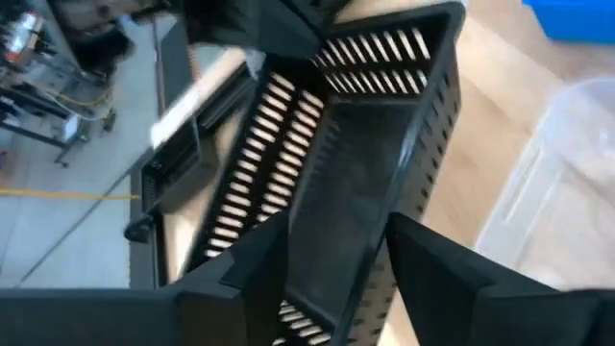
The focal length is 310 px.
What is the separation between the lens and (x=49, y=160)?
161.20 inches

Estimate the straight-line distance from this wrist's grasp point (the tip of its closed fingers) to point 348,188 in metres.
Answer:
0.069

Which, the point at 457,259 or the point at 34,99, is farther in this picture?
the point at 34,99

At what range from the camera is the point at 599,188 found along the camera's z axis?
0.718ft

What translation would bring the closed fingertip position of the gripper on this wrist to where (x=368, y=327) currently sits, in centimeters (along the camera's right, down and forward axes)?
(1.2, 3.7, 0.6)

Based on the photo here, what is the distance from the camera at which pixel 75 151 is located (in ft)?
12.079

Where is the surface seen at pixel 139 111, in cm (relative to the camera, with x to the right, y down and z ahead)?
(-164.4, -63.4, 298.2)

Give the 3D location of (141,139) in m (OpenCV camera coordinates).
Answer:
(-1.478, -0.323, 2.714)

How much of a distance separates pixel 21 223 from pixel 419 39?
5242 millimetres

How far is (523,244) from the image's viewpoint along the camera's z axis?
23.4 centimetres

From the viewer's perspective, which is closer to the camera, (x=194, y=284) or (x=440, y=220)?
(x=194, y=284)

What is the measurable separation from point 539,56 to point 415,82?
20.1 centimetres

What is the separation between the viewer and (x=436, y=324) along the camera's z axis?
0.072 metres

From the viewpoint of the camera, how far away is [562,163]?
23.6 centimetres

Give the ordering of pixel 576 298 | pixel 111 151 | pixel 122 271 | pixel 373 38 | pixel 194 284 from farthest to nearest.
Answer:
1. pixel 111 151
2. pixel 122 271
3. pixel 373 38
4. pixel 194 284
5. pixel 576 298

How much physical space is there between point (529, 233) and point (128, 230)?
1.841 ft

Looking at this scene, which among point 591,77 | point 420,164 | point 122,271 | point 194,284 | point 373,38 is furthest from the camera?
point 122,271

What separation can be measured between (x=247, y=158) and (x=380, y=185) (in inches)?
3.02

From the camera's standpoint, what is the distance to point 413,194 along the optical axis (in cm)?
11.9

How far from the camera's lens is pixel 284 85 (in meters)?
0.187

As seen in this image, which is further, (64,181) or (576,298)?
(64,181)

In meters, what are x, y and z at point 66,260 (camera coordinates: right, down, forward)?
(-2.149, 0.744, 2.715)

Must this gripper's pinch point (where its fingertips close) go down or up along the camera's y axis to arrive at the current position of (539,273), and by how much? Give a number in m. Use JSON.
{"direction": "down", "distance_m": 0.051}

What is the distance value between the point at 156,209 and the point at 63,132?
4224 mm

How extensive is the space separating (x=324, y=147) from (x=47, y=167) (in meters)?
5.195

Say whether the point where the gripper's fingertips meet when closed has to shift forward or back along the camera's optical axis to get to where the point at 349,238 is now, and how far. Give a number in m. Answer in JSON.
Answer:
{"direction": "forward", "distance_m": 0.060}

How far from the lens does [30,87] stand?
3.513 metres
